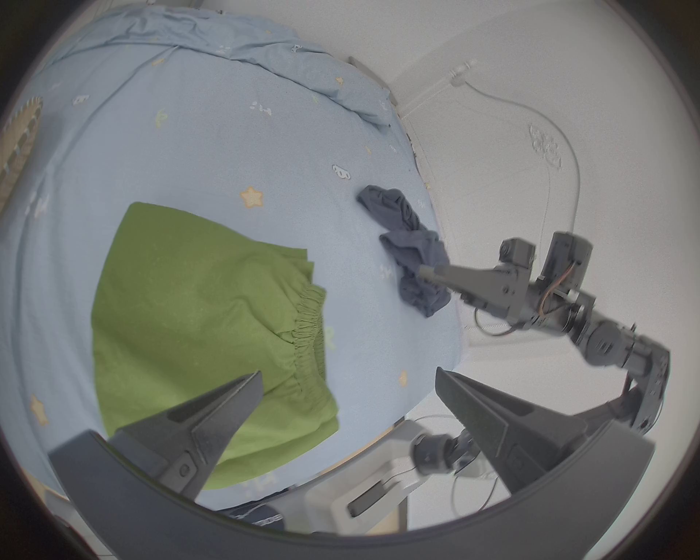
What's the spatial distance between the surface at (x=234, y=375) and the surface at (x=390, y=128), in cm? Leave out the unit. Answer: 101.3
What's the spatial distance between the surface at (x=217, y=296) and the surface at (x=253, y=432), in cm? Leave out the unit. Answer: 14.2
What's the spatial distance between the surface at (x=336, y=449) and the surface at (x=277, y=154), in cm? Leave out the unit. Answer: 51.9
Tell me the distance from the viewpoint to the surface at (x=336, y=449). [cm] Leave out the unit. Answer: 24.1
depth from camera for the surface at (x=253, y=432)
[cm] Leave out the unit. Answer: 13.9
